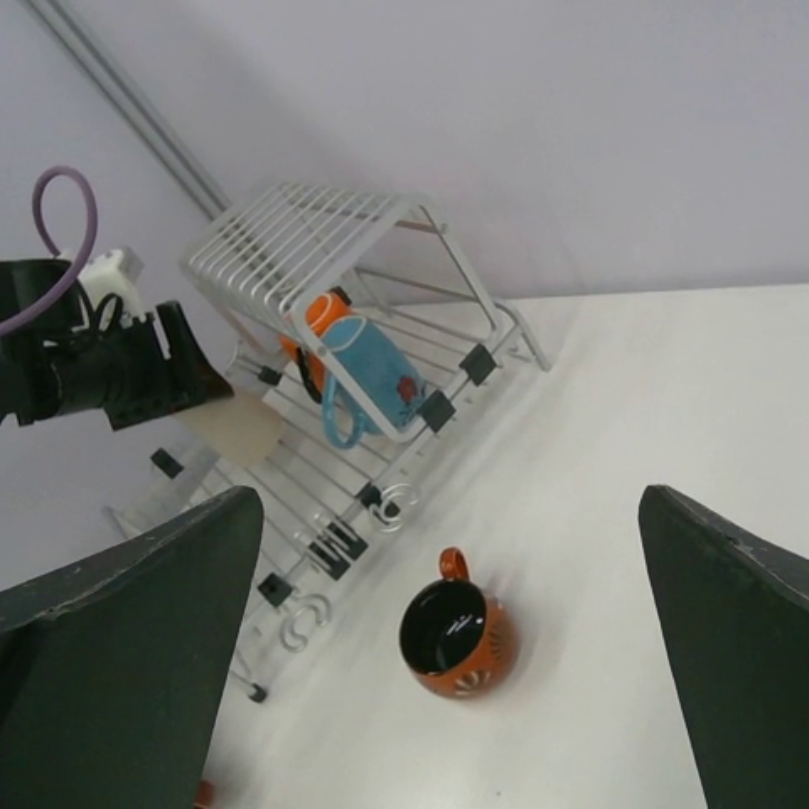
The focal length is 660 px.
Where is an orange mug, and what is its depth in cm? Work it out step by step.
Position in the image: (455, 636)
Endpoints: (420, 591), (493, 686)
Apparent size = sqrt((493 - 420)**2 + (686 - 591)**2) = 120 px
Physical size ~ 8.6 cm
Depth = focal length * physical size / apparent size = 660 * 8.6 / 120 = 47.3 cm
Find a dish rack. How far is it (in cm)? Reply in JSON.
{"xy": [250, 268], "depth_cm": 60.1}
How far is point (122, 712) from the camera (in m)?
0.09
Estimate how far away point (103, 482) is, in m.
0.81
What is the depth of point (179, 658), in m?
0.11
